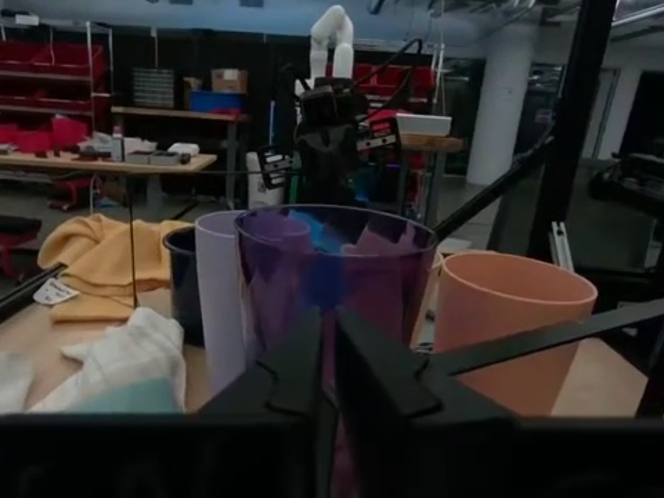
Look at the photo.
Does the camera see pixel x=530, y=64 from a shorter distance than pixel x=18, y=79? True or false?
False
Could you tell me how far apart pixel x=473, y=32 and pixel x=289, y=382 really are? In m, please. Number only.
6.21
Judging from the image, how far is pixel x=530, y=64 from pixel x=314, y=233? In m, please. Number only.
6.17
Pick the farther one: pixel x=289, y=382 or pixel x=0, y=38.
pixel x=0, y=38
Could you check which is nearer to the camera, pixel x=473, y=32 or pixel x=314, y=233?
pixel x=314, y=233
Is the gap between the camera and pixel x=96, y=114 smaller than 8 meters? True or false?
True
